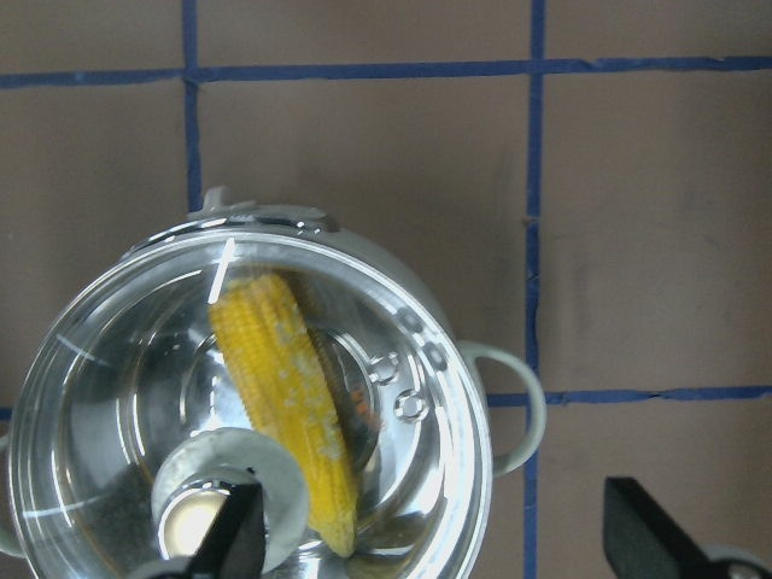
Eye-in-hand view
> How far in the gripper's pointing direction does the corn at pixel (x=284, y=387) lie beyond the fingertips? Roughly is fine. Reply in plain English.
Around 16 centimetres to go.
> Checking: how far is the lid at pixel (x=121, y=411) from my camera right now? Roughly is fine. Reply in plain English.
Looks like 33 centimetres.
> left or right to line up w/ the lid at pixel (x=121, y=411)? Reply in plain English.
The lid at pixel (x=121, y=411)? left.
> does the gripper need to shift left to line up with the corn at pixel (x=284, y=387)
Yes.
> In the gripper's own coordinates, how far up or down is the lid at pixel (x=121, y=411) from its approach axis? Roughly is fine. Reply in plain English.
Move the gripper 3 centimetres down.
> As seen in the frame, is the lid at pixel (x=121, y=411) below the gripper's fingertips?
No.
